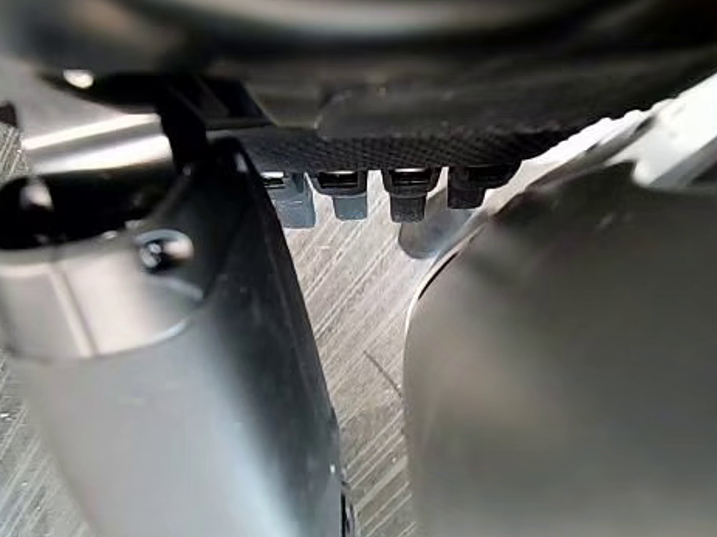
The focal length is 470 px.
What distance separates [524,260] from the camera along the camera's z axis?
12.8cm

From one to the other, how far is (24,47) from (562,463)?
0.090 metres

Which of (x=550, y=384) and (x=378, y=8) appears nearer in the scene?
(x=378, y=8)

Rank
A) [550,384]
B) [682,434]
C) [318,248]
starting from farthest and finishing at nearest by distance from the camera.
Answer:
[318,248]
[550,384]
[682,434]

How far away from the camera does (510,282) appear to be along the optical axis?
12.4cm

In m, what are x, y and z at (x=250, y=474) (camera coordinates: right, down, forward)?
(-0.012, 0.023, 0.050)

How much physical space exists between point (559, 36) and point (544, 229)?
0.094m

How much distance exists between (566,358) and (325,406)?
5.0cm

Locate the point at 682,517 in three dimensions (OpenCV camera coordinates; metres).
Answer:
(0.045, 0.034, 0.061)

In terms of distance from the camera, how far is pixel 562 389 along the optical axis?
8.6 centimetres

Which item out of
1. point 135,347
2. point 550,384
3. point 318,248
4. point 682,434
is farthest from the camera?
point 318,248

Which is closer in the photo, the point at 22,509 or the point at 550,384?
the point at 550,384

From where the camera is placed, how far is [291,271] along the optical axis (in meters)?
0.073

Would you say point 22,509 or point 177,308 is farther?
point 22,509

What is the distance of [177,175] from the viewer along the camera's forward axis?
5.2 centimetres

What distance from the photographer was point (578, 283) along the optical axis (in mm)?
105

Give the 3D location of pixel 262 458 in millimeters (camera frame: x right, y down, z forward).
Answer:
(-11, 21, 51)

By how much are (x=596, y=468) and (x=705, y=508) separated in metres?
0.015

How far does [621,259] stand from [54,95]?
10.3 centimetres

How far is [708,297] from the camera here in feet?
0.259

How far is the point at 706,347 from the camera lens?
73 millimetres

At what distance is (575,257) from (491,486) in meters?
0.060

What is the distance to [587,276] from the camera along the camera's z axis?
0.343 feet
